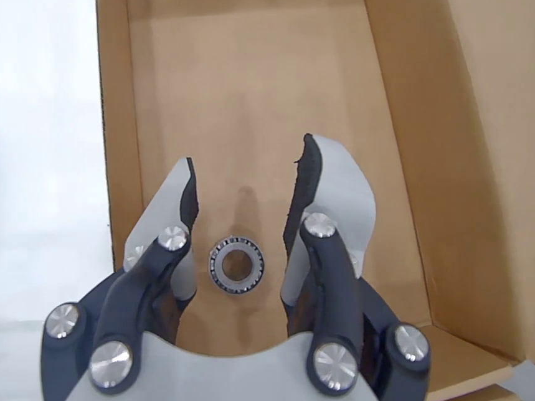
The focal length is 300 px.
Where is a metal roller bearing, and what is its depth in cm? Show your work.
Pixel: (236, 260)
Edges: (234, 293), (239, 236)
Apparent span = √((239 - 234)² + (293 - 236)²) = 57 px
Physical span ≈ 3.5 cm
Distance = focal length × physical span / apparent span = 300 × 3.5 / 57 = 18.4 cm
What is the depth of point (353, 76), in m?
0.23
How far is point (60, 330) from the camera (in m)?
0.07
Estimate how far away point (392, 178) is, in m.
0.22
